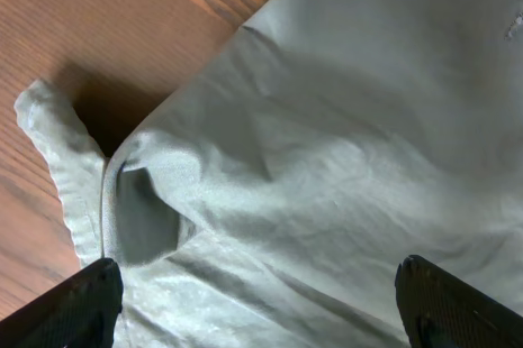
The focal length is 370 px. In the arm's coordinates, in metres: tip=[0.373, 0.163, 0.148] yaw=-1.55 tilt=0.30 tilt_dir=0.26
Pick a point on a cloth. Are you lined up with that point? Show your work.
Cloth: pixel (389, 130)
Spot straight below the gripper: (275, 159)
Error right in the picture ≈ 0.075 m
Error up in the picture ≈ 0.021 m
Picture right, in the arm's axes = (cos(yaw), sin(yaw)) = (cos(-1.55), sin(-1.55)) = (0.021, -1.000)
Picture up, in the arm's axes = (-sin(yaw), cos(yaw)) = (1.000, 0.021)
Move = error right × picture right + error up × picture up = 0.075 × (0.021, -1.000) + 0.021 × (1.000, 0.021) = (0.023, -0.075) m
New position = tip + move = (0.373, 0.163) + (0.023, -0.075) = (0.396, 0.088) m
Distance to move = √(0.023² + (-0.075)²) = 0.078 m
Lined up (within 0.02 m)? 0.078 ≥ 0.02, so no
